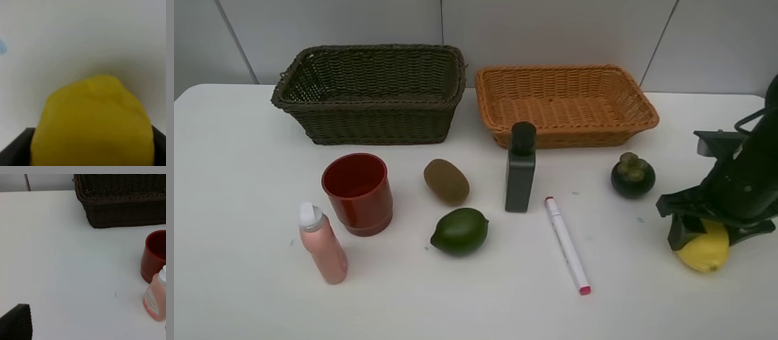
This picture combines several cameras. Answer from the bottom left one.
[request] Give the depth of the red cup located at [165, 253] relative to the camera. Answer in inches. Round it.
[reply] Close to 16 inches.
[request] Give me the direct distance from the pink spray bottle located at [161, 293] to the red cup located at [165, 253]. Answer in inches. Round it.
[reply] Just about 6 inches.
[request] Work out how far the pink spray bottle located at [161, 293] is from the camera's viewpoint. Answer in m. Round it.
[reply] 0.30 metres, roughly.
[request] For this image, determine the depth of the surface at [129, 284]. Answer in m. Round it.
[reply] 0.40 metres.
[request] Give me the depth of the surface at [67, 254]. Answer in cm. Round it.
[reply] I'd say 46 centimetres.
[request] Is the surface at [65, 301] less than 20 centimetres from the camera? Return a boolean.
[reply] false
